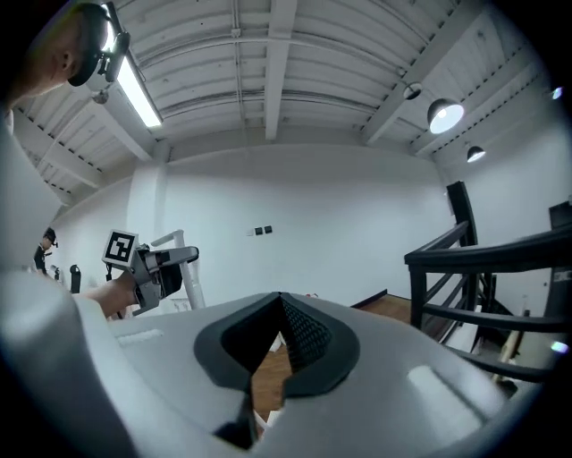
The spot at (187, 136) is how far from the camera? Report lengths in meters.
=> Estimated at 1.657 m.
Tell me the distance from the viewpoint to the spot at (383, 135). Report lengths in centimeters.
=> 231.7 cm or so.
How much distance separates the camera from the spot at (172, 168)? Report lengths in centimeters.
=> 165.2 cm or so.
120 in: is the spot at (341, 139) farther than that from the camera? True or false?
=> False
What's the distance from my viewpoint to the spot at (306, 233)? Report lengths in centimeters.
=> The spot at (306, 233) sits about 178.0 cm away.
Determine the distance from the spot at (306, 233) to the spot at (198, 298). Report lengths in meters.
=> Best guess: 1.574 m.
